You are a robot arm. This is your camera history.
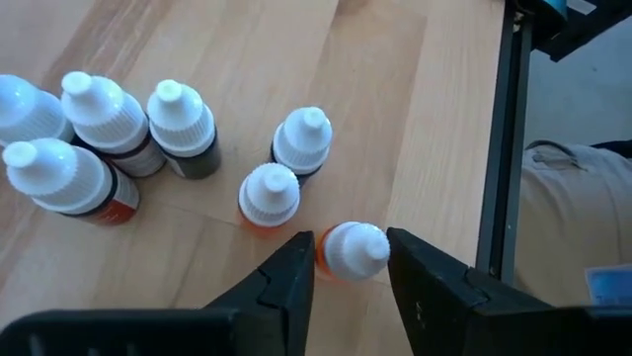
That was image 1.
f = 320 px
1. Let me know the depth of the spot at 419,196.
Somewhere near 139 millimeters.
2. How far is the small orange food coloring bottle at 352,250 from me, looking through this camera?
Maybe 85 millimeters.
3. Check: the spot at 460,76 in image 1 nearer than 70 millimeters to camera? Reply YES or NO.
NO.
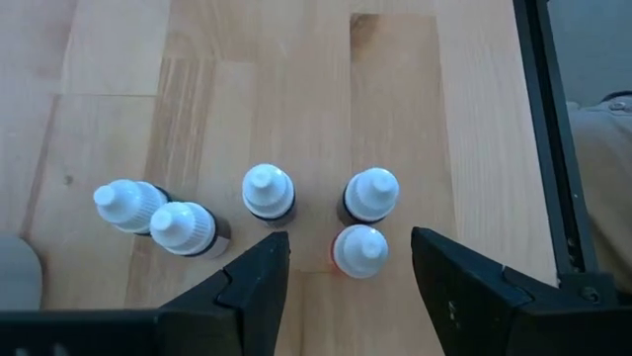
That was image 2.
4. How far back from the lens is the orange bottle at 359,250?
97 millimeters or so.
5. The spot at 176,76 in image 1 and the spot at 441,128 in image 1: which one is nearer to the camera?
the spot at 176,76 in image 1
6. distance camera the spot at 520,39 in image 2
170 millimeters, roughly.
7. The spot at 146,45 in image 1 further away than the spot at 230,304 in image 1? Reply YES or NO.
YES.
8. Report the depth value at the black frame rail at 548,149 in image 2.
Close to 155 millimeters.
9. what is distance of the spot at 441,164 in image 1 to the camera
Approximately 146 millimeters.
